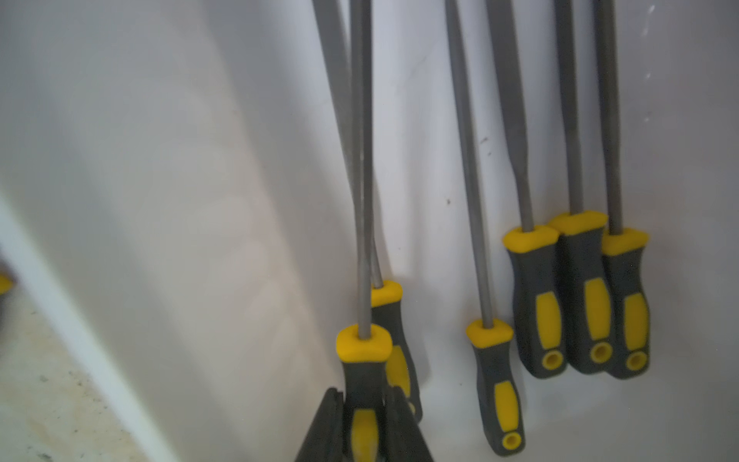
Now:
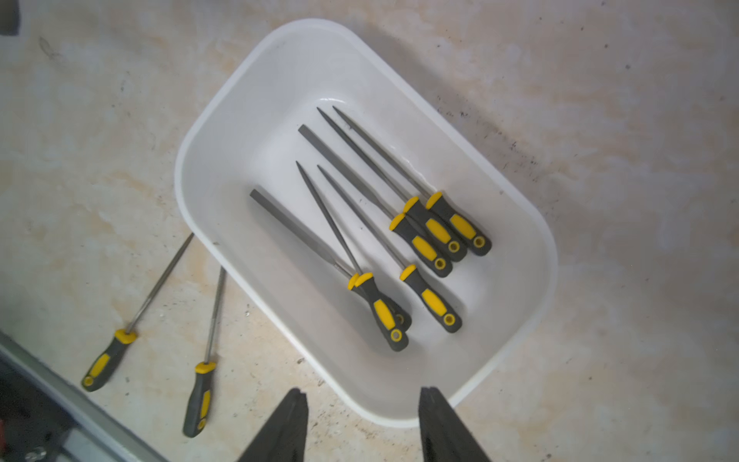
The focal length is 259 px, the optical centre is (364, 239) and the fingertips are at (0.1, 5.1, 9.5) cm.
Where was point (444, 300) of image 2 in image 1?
[520, 410]
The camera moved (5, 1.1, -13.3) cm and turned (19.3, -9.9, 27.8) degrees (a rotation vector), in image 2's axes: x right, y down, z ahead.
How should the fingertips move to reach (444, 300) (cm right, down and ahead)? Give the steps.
Same point in image 1: (520, 410)
Lens distortion: small
Without the rotation = (520, 410) rotated by (-19.3, 9.9, -27.8) degrees = (785, 453)
Shift in x = 785 − 444 = 341 px
Pixels from centre = 785 − 364 = 421 px
Depth = (focal length × move right − pixels from centre × move ahead) / shift = (259 × 5 − 421 × (-13.3)) / 341 = (1295 − (-5599.3)) / 341 = 6894.3 / 341 = 20.2 cm
Right of the camera ≈ 6.2 cm
Down from the camera ≈ 4.5 cm
Offset = (right, down, depth) − fingertips = (6.2, 4.5, 20.2) − (0.1, 5.1, 9.5) = (6.1, -0.6, 10.7) cm
Is that point where the fingertips would close? no
